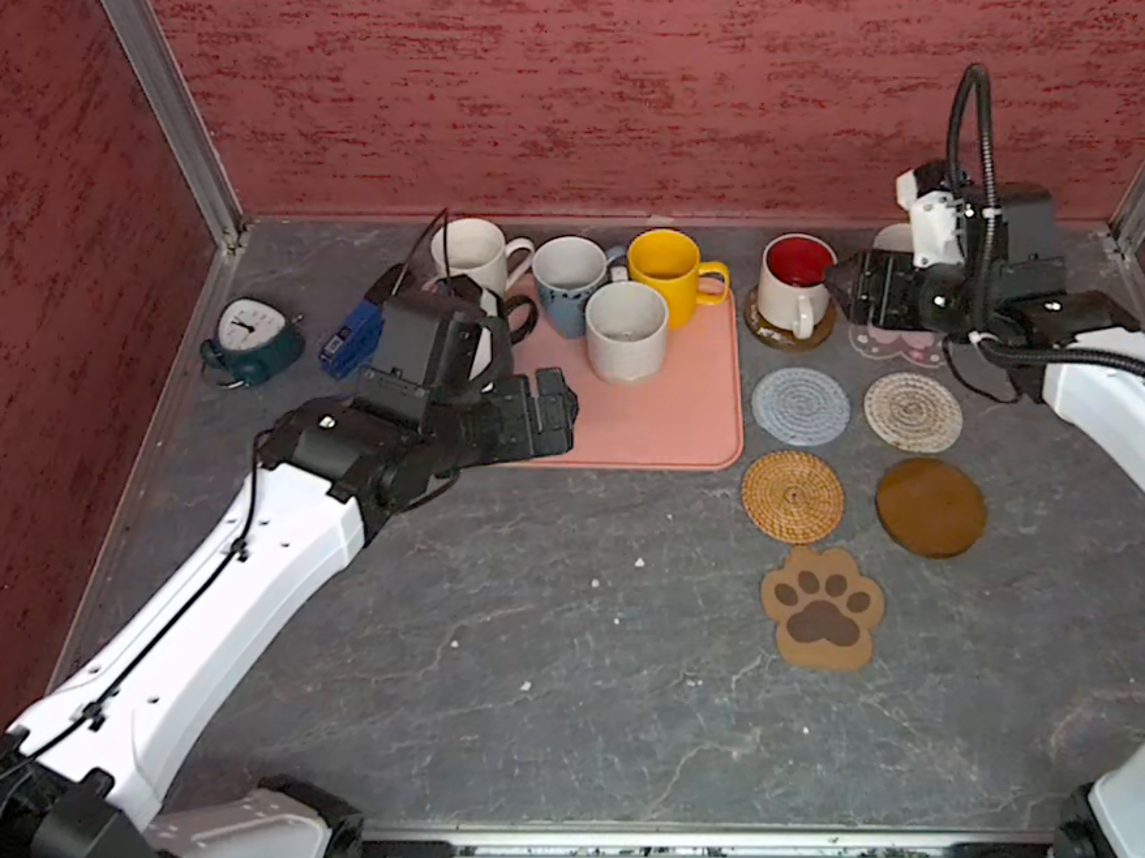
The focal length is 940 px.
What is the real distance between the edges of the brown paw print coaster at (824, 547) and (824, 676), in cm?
12.2
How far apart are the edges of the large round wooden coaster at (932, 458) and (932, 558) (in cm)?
10.7
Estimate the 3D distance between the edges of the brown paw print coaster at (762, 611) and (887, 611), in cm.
12.1
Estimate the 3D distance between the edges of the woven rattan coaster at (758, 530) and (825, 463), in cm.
10.6
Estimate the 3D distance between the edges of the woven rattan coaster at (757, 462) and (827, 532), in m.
0.10
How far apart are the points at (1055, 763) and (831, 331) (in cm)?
49.7
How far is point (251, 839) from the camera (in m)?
0.57
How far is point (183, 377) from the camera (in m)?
1.15
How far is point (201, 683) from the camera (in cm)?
45.5
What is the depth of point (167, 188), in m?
1.15
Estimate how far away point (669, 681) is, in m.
0.87
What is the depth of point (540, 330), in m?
1.11
